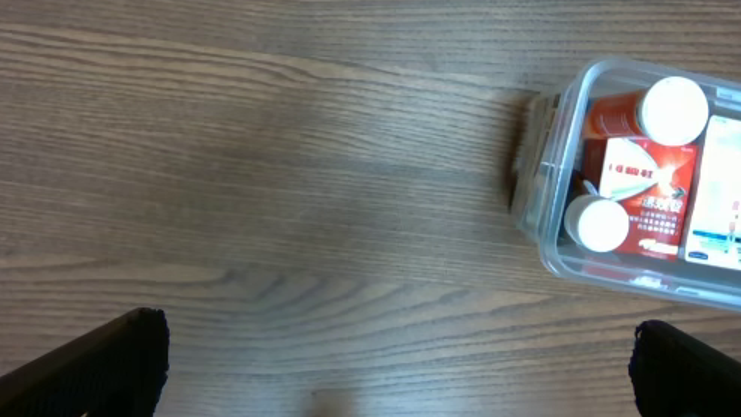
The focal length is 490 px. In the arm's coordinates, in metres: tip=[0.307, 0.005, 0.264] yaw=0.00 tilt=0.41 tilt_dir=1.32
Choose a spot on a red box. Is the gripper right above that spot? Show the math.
Red box: pixel (638, 170)
Going straight down, the gripper lands at: (358, 189)
Error right in the picture ≈ 0.198 m
Error up in the picture ≈ 0.017 m
Picture right, in the arm's axes = (cos(yaw), sin(yaw)) = (cos(0.00), sin(0.00)) = (1.000, 0.000)
Picture up, in the arm's axes = (-sin(yaw), cos(yaw)) = (0.000, 1.000)
Move = error right * picture right + error up * picture up = 0.198 * (1.000, 0.000) + 0.017 * (0.000, 1.000) = (0.198, 0.017) m
New position = tip + move = (0.307, 0.005) + (0.198, 0.017) = (0.505, 0.022) m
Distance to move = sqrt(0.198^2 + 0.017^2) = 0.199 m
Lined up (within 0.02 m)? 0.199 >= 0.02, so no
